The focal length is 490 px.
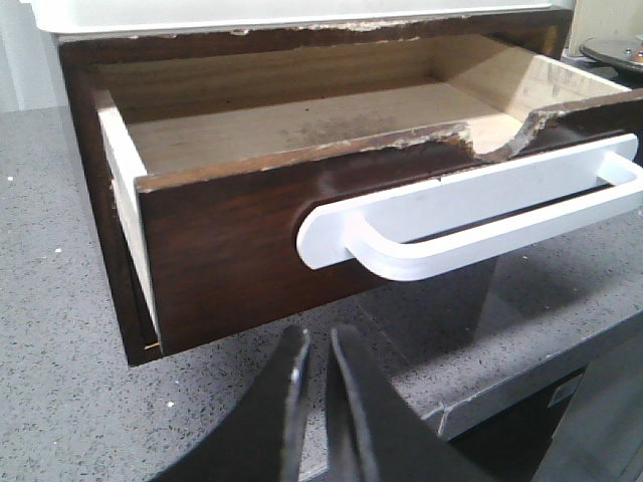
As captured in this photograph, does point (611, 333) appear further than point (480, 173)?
Yes

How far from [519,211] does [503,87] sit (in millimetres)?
190

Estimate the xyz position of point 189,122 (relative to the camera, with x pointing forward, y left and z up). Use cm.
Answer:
(34.9, 9.4, 6.8)

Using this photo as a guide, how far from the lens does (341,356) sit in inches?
3.57

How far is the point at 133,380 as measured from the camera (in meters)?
0.324

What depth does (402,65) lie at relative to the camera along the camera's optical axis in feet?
1.465

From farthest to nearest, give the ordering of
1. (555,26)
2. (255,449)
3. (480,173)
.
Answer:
(555,26) → (480,173) → (255,449)

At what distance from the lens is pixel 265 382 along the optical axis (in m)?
0.081

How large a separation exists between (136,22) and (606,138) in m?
0.240

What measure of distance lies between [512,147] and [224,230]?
0.466 feet

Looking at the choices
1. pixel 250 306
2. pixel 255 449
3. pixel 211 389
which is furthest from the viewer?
pixel 211 389

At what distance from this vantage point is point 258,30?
251mm

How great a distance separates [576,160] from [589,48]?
2.792ft

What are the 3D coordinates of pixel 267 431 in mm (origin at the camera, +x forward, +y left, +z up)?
(67, 7, -29)

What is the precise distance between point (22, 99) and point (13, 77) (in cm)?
3.0

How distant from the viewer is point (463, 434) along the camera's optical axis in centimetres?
34.7

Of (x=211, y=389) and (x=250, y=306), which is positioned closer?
(x=250, y=306)

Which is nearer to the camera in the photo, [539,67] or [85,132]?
[85,132]

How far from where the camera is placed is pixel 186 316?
18.2cm

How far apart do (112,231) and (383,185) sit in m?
0.153

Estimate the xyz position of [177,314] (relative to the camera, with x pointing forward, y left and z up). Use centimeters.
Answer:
(17.9, 5.3, -3.5)

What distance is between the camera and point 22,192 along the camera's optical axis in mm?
506

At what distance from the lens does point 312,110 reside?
15.03 inches
